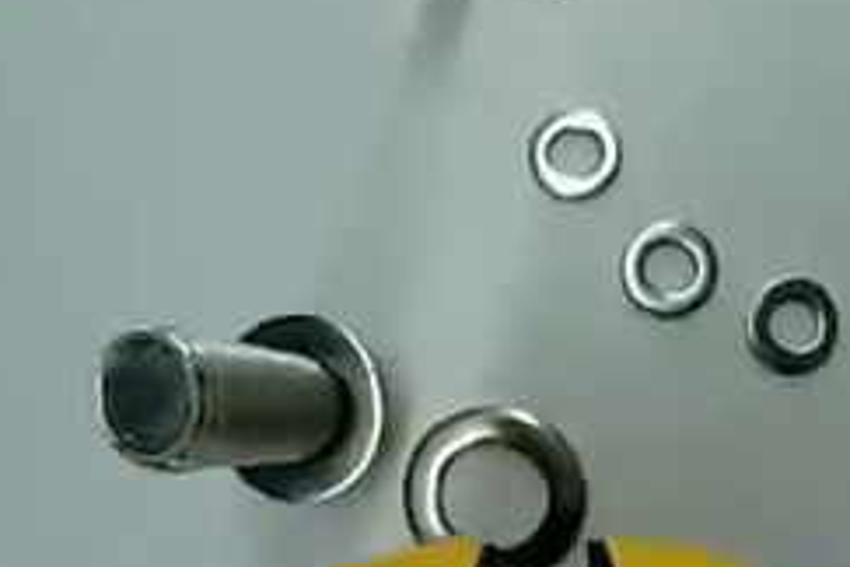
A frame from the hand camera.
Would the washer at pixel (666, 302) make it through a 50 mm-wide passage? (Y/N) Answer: Y
